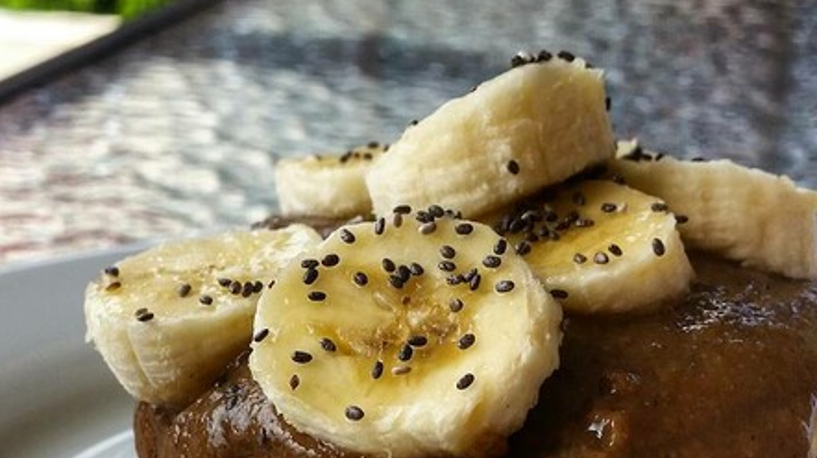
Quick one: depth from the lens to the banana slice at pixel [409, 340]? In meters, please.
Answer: 0.267
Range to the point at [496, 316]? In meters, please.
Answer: 0.262
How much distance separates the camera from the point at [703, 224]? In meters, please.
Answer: 0.291
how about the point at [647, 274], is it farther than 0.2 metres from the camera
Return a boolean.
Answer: True
